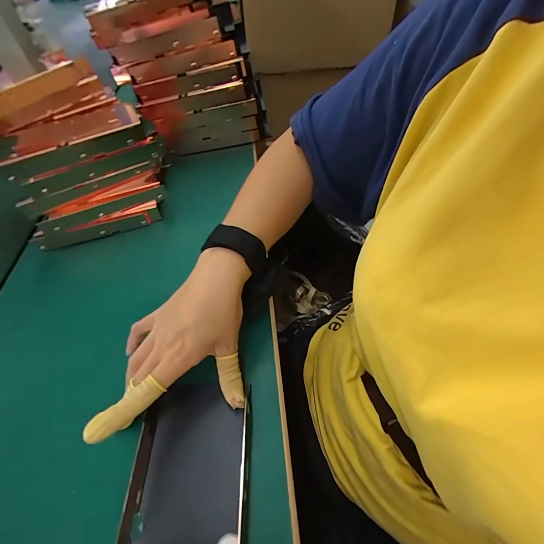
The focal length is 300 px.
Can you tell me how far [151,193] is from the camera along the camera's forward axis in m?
0.411

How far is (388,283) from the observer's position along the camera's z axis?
0.185 m

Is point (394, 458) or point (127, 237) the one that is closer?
point (394, 458)

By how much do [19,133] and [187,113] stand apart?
0.735 ft

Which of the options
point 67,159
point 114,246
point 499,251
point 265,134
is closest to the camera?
point 499,251

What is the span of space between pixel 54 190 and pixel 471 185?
437mm

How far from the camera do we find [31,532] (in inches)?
12.37

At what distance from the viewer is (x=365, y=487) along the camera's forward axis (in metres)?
0.309

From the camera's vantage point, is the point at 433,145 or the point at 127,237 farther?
the point at 127,237

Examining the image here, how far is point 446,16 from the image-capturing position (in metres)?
0.176

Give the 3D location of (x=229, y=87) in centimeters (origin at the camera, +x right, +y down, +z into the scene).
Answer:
(-6.4, -27.8, 44.9)

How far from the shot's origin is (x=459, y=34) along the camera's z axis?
170mm

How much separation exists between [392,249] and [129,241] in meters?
0.363

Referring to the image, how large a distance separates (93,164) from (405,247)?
37.9cm

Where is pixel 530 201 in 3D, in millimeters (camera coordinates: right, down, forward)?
(125, -34, 143)

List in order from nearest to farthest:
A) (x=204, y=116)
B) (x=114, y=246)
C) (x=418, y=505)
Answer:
(x=418, y=505) < (x=114, y=246) < (x=204, y=116)

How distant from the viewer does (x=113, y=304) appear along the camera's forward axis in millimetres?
421

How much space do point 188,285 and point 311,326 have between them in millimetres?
318

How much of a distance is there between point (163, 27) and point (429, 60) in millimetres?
547

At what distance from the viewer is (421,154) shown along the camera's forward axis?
186 millimetres

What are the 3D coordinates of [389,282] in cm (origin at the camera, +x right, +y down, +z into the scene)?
(7.3, 0.7, 18.4)

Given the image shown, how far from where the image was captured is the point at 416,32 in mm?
192

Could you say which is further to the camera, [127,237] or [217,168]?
[217,168]
